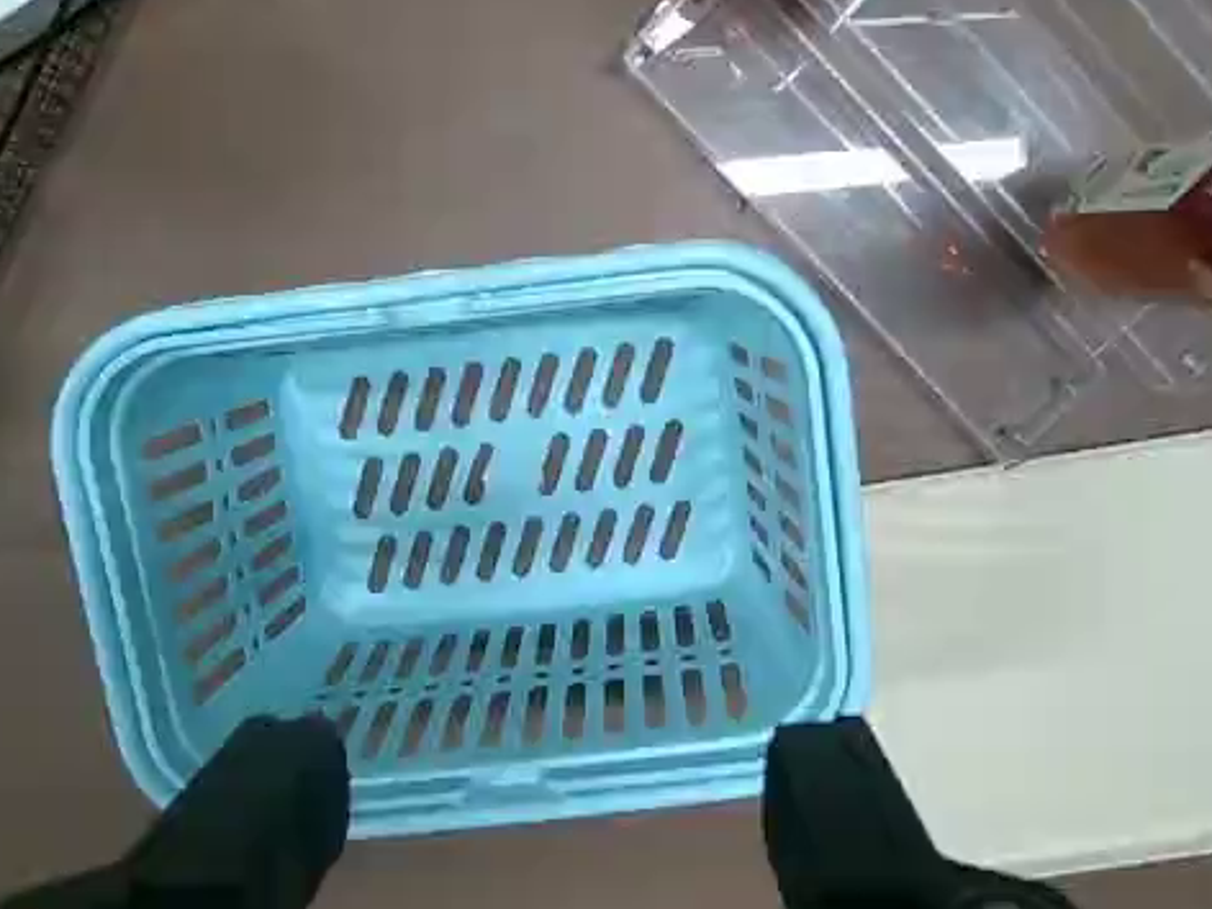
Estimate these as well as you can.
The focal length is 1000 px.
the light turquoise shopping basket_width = 32.0 cm.
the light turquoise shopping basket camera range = 38.7 cm.
